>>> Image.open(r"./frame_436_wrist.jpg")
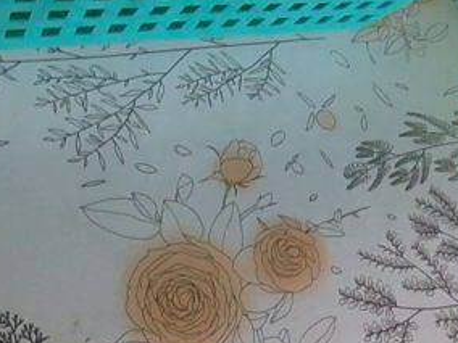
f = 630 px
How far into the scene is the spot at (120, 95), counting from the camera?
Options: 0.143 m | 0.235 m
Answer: 0.235 m
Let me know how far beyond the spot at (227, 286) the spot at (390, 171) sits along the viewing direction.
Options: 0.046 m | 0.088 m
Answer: 0.046 m
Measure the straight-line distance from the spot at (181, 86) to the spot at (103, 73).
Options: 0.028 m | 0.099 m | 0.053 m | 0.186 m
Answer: 0.028 m
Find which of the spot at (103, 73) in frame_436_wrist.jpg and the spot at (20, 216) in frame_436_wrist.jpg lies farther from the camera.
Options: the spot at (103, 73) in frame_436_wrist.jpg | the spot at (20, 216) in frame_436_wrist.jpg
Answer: the spot at (103, 73) in frame_436_wrist.jpg
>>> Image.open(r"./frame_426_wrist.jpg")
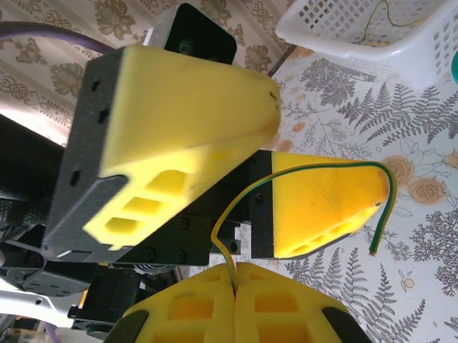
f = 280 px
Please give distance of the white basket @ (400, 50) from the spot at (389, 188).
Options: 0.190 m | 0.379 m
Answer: 0.190 m
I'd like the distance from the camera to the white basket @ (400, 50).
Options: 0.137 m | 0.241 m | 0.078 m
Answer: 0.241 m
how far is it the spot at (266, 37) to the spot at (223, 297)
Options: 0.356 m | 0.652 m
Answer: 0.652 m
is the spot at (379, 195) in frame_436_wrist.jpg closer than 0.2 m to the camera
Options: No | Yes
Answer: No
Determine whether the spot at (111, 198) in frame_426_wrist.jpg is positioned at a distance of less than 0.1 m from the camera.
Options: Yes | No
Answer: Yes
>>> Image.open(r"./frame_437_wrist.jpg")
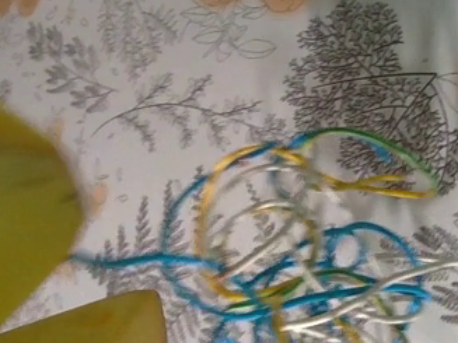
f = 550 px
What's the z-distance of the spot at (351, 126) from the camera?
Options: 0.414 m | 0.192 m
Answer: 0.192 m
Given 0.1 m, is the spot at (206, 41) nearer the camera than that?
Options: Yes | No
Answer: No
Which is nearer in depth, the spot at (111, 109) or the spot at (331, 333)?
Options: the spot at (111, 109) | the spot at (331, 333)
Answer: the spot at (331, 333)
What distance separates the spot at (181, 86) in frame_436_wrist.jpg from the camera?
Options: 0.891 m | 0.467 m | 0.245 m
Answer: 0.245 m
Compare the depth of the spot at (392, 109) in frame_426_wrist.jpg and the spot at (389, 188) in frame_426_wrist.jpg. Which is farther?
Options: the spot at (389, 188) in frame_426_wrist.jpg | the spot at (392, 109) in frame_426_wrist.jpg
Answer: the spot at (392, 109) in frame_426_wrist.jpg
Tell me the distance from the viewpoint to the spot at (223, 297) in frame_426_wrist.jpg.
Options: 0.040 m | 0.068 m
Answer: 0.068 m
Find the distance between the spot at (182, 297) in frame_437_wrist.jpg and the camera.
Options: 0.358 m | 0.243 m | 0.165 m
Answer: 0.243 m
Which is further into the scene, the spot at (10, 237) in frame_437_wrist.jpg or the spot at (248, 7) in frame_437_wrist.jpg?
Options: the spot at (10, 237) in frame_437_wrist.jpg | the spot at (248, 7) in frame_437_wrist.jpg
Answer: the spot at (248, 7) in frame_437_wrist.jpg
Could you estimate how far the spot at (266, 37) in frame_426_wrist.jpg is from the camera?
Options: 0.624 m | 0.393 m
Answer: 0.624 m
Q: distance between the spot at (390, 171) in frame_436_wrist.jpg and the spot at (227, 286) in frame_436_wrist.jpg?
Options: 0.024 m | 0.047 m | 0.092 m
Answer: 0.092 m
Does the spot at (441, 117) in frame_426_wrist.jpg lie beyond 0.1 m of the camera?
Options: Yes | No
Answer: Yes
